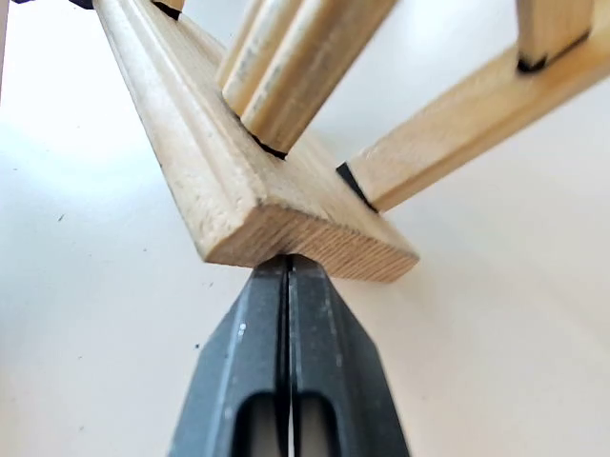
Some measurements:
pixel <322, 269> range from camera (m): 0.08
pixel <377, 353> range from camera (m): 0.06
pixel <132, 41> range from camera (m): 0.13
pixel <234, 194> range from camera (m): 0.07
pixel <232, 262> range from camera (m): 0.08
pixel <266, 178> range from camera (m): 0.08
